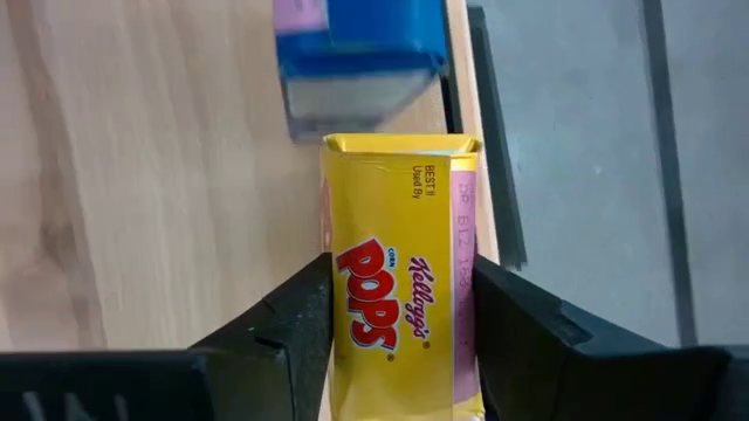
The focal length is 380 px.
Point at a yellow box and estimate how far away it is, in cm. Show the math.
Position in the image: (398, 294)
Edge pixels: (334, 278), (471, 276)
Apparent span = √((471 - 334)² + (278 - 276)²) = 137 px
Physical span ≈ 3.2 cm
Depth = focal length × physical span / apparent span = 380 × 3.2 / 137 = 8.9 cm
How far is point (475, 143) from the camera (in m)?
0.092
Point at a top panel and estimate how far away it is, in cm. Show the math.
Position in the image: (398, 144)
Edge pixels: (327, 142), (481, 144)
Apparent span = √((481 - 327)² + (144 - 142)²) = 154 px
Physical span ≈ 3.7 cm
Depth = focal length × physical span / apparent span = 380 × 3.7 / 154 = 9.1 cm
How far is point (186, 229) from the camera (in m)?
0.197
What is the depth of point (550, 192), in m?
1.182
